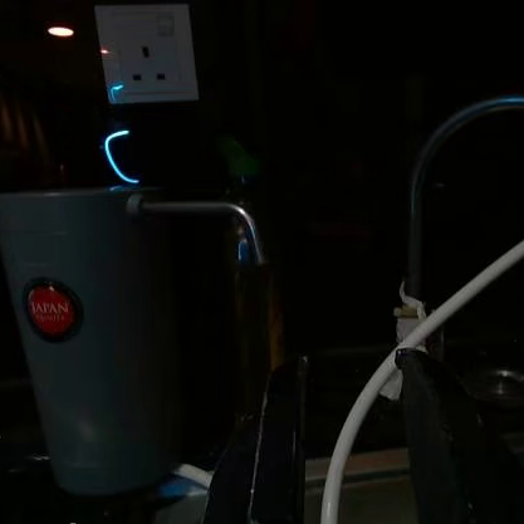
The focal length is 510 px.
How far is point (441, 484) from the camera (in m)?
0.077
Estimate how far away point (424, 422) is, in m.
0.091
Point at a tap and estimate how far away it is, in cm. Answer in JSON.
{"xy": [500, 103], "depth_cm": 42.0}
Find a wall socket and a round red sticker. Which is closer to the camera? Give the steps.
Wall socket: at (146, 38), depth ≈ 46.0 cm
Round red sticker: at (52, 304), depth ≈ 36.3 cm
Compare the depths: 36.3 < 46.0
Closer to the camera: round red sticker
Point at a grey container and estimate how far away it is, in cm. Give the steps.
Location: (84, 264)
Opposite edges: (24, 350), (170, 319)
Size in the image = √((170 − 24)² + (350 − 319)²) = 149 px
Real size ≈ 10.9 cm
Distance from the camera = focal length × real size ÷ size in the image = 510 × 10.9 ÷ 149 = 37.3 cm
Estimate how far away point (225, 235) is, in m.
0.451
